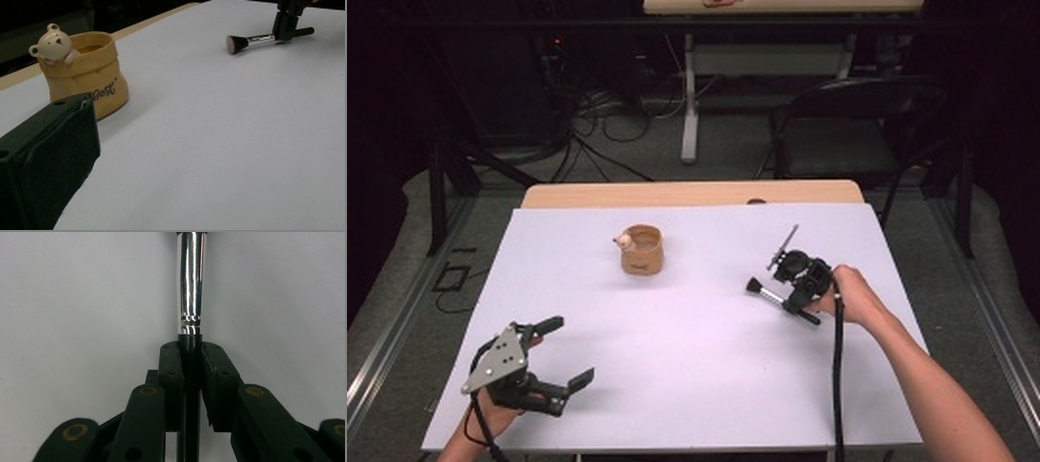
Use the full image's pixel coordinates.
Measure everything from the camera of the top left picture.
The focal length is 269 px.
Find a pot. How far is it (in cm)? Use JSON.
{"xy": [88, 74], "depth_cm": 26.7}
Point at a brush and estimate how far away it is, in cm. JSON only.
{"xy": [249, 41], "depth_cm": 41.7}
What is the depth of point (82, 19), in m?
1.72
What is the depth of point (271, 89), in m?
0.33
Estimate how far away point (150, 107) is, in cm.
31.5
